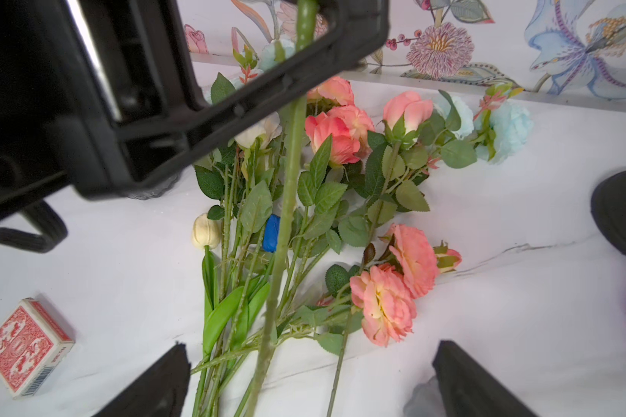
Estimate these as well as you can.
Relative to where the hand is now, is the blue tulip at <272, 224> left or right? The answer is left.
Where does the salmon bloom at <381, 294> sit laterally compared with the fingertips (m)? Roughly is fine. Roughly 0.07 m to the right for the salmon bloom at <381, 294>.
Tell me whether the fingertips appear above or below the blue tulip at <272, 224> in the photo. In the photo, the fingertips are below the blue tulip at <272, 224>.
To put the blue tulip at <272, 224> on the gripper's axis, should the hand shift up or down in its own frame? To aim directly at the blue tulip at <272, 224>, the end effector must shift, in its own frame, down.
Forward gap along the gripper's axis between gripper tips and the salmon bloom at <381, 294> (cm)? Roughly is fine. Estimated 12 cm.
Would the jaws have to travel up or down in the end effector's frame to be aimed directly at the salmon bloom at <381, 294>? In gripper coordinates, the vertical direction toward the salmon bloom at <381, 294> is down.
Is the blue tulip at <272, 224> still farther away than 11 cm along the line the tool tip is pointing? Yes
